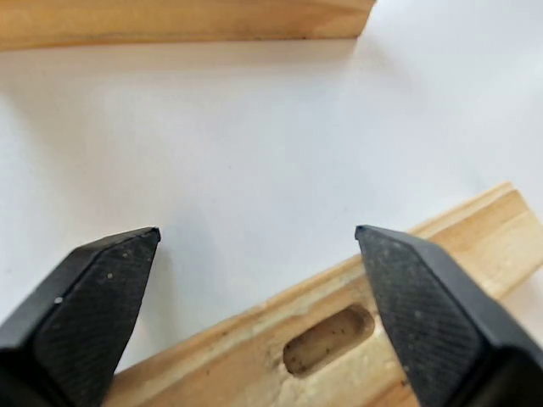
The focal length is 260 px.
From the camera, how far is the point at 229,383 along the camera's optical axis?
7.3 centimetres

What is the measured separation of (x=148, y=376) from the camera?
71 mm

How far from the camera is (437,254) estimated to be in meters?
0.066

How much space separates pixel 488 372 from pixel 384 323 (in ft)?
0.121

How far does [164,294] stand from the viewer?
9.4 centimetres

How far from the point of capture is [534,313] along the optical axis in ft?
0.409

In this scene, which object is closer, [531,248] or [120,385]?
[120,385]

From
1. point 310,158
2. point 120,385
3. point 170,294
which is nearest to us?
point 120,385

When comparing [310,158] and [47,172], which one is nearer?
[47,172]

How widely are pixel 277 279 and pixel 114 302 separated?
0.056 m

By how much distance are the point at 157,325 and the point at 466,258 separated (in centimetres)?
12.1

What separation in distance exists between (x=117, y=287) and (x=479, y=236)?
5.40 inches

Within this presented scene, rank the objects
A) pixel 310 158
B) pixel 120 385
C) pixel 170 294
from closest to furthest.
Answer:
pixel 120 385 < pixel 170 294 < pixel 310 158

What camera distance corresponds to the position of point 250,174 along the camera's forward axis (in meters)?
0.118

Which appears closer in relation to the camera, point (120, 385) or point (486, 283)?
point (120, 385)

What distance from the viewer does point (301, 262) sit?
0.352ft

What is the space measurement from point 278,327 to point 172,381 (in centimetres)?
3.3

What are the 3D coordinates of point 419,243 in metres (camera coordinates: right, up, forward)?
(0.043, -0.007, 0.072)

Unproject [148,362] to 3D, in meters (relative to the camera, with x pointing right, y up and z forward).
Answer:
(-0.033, -0.041, 0.073)

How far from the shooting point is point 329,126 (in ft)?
0.456

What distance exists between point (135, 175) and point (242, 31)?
10.3 centimetres

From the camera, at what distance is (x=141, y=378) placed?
71 mm

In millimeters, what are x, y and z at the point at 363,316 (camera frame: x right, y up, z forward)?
(34, -35, 90)
